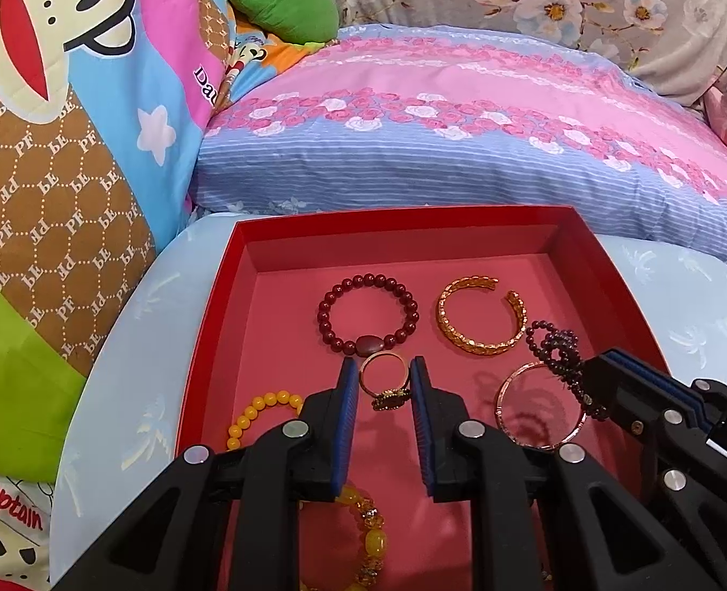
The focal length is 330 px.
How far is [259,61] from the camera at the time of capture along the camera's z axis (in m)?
0.445

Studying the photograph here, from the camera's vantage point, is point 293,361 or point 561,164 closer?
point 293,361

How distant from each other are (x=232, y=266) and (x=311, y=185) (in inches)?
6.32

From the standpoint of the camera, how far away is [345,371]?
11.3cm

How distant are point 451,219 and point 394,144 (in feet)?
0.405

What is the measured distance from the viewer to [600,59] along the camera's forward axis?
56.5 centimetres

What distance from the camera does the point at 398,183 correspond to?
0.305 metres

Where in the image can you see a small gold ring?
[385, 379]

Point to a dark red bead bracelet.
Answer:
(368,315)

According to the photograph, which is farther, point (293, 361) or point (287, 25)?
point (287, 25)

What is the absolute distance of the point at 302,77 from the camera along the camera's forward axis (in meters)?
0.443

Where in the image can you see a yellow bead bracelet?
(351, 549)

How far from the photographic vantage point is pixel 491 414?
0.542 feet

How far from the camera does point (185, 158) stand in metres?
0.295

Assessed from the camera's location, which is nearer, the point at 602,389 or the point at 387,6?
the point at 602,389

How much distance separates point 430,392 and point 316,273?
0.156 meters

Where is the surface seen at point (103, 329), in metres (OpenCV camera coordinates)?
(-0.213, 0.031, 0.208)

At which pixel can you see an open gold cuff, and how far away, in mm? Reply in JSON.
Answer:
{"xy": [482, 315], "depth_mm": 205}

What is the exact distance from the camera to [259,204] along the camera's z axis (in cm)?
35.0

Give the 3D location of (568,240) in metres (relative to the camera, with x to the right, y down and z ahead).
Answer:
(0.150, -0.039, 0.206)

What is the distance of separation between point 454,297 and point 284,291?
4.61 inches

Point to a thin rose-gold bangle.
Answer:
(537, 407)
